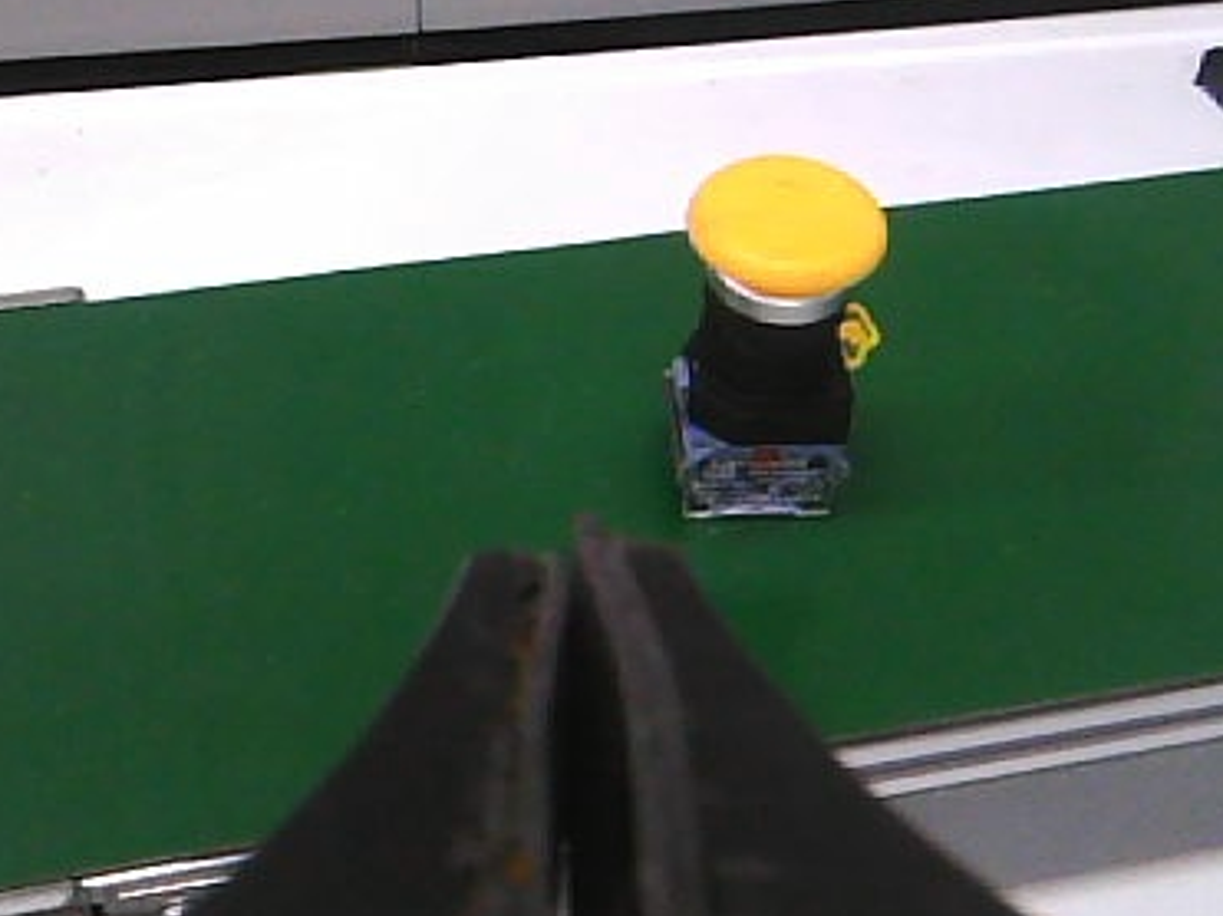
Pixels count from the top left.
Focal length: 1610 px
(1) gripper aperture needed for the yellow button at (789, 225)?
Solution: 1.4 in
